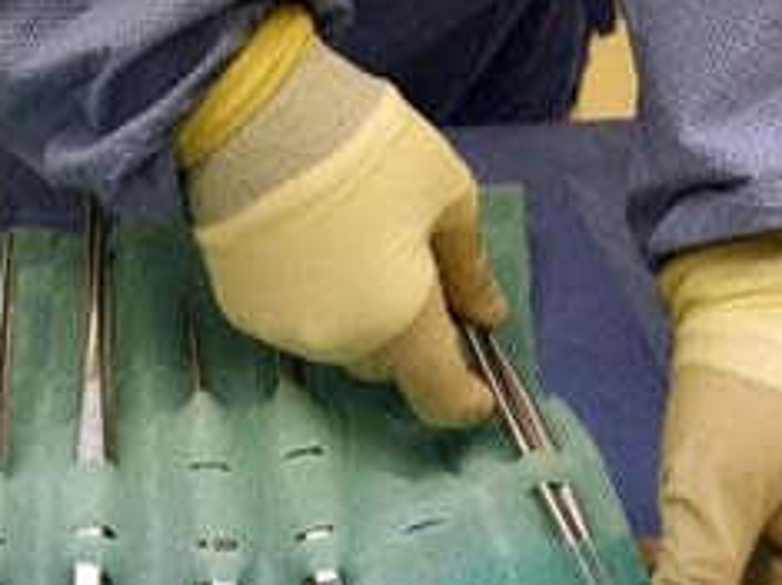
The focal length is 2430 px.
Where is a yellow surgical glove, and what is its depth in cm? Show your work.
Location: (337, 221)
Opposite edges: (234, 61), (470, 420)
Size in the image = √((470 − 234)² + (420 − 61)²) = 430 px
Physical size ≈ 14.7 cm
Distance from the camera = focal length × physical size ÷ size in the image = 2430 × 14.7 ÷ 430 = 83.1 cm
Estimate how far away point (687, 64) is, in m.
0.851
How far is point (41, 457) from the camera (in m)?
0.883
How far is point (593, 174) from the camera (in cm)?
103.0
